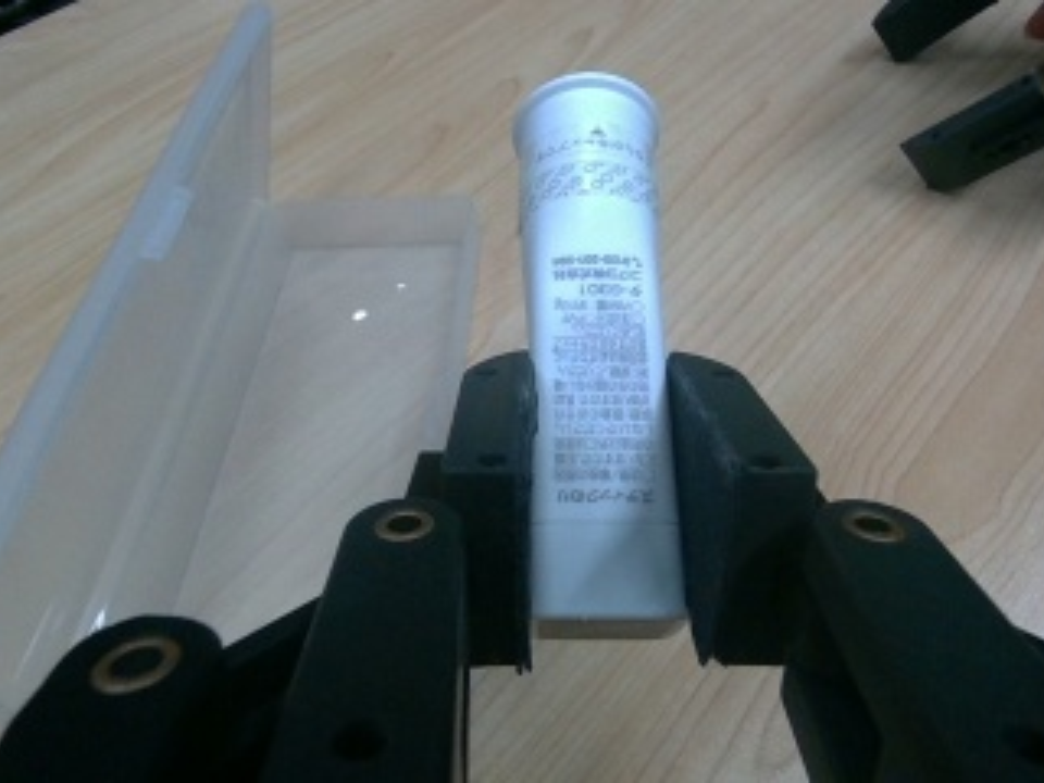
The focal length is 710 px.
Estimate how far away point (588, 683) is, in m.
0.16
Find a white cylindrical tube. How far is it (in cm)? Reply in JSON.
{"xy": [605, 536], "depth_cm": 9.2}
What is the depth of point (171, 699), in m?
0.05
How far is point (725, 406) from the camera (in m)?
0.09
